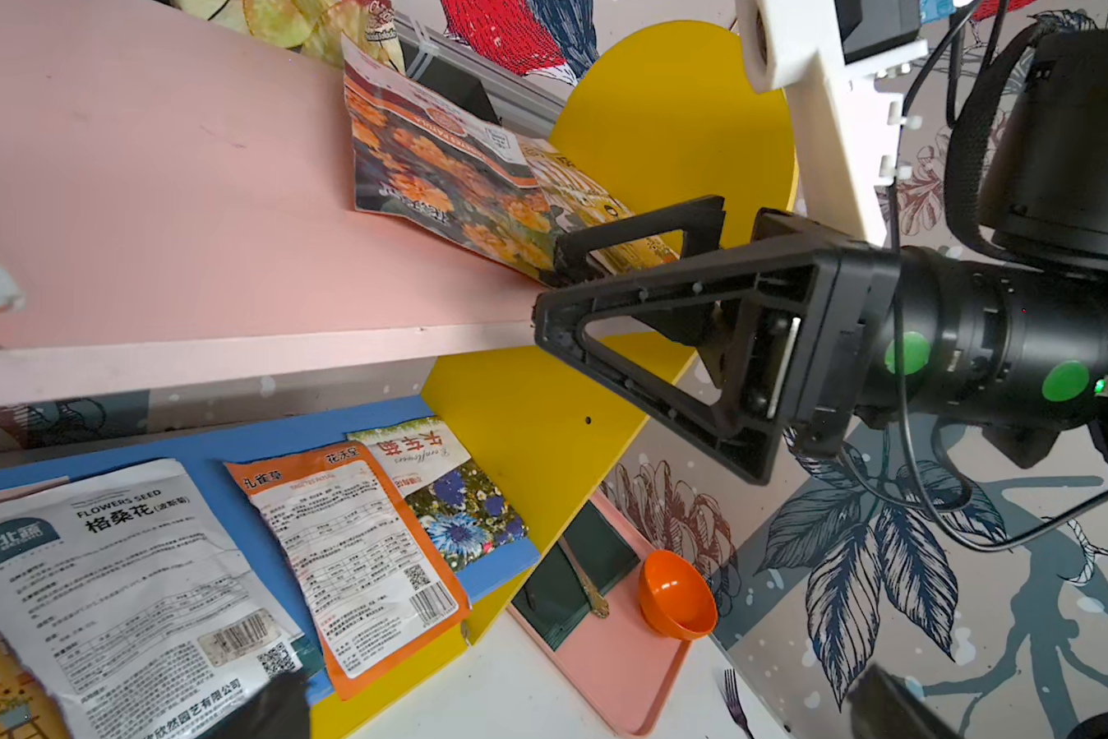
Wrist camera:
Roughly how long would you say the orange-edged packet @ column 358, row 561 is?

About 167 mm.

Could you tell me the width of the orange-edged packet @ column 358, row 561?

About 93 mm.

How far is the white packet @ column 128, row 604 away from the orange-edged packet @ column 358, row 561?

About 130 mm.

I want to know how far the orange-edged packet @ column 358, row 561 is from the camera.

About 394 mm.

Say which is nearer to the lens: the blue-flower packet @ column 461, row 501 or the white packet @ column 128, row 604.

The white packet.

